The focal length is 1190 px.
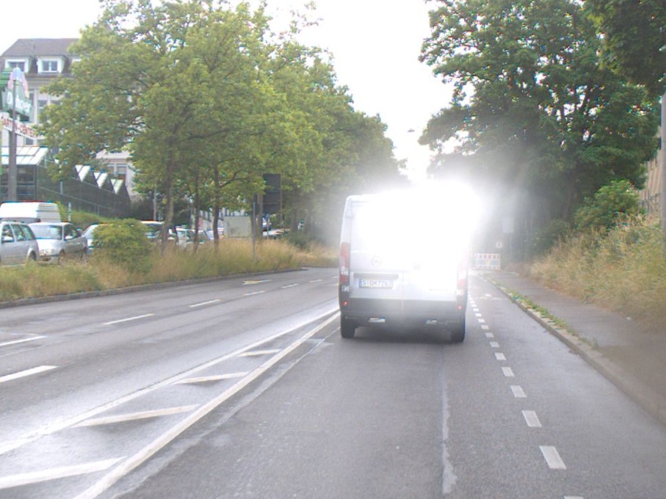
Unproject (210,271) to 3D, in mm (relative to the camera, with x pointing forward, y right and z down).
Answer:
(44491, -4593, 777)

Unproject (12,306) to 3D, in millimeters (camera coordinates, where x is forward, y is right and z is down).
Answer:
(25051, -6749, 1144)

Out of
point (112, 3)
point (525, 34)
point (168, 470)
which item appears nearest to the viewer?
point (168, 470)

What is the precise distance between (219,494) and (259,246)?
171 ft

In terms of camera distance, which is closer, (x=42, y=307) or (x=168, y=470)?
(x=168, y=470)

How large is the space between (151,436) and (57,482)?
65.9 inches

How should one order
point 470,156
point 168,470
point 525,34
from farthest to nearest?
1. point 470,156
2. point 525,34
3. point 168,470

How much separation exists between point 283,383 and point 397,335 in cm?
682

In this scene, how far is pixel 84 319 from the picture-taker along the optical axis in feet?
71.5

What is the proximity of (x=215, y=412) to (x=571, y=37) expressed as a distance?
49.3m

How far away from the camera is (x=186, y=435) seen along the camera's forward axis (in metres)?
8.98

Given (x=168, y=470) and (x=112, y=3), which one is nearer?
(x=168, y=470)

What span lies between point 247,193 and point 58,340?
111 ft

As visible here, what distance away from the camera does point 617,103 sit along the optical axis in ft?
183

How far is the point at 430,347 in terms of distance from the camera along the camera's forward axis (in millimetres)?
17192

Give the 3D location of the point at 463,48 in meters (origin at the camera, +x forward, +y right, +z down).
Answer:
(65.39, 7.23, -10.60)

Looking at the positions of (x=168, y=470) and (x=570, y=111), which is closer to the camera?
(x=168, y=470)

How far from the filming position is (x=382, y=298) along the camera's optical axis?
17.9 m

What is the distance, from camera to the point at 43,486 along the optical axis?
279 inches

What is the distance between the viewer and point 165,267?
39369mm

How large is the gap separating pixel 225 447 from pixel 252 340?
882 centimetres

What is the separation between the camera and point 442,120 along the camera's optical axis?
2366 inches

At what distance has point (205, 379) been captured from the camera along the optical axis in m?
12.5
